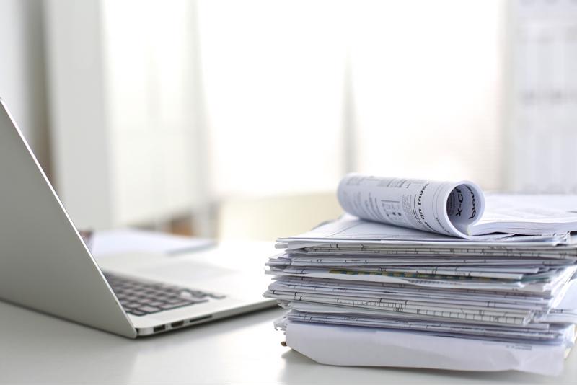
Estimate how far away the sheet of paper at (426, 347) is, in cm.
61.2
